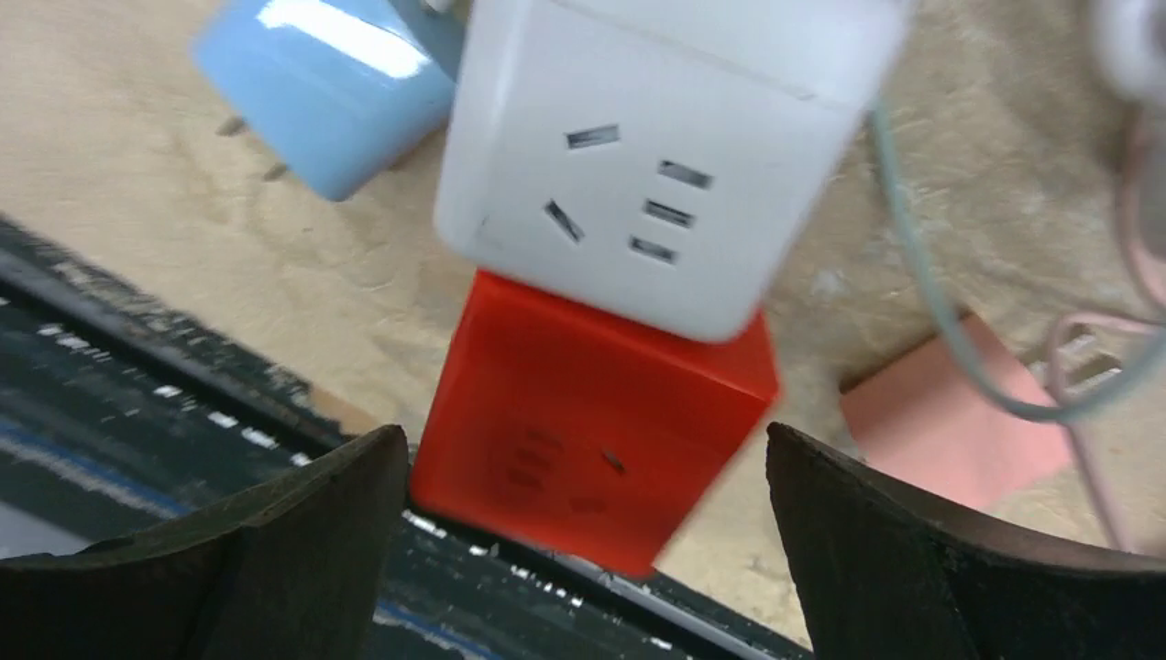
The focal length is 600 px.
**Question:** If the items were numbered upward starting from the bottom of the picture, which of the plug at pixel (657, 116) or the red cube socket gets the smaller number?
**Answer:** the red cube socket

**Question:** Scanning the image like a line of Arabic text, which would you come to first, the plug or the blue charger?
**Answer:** the plug

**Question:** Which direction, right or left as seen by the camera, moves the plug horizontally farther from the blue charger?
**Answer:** right

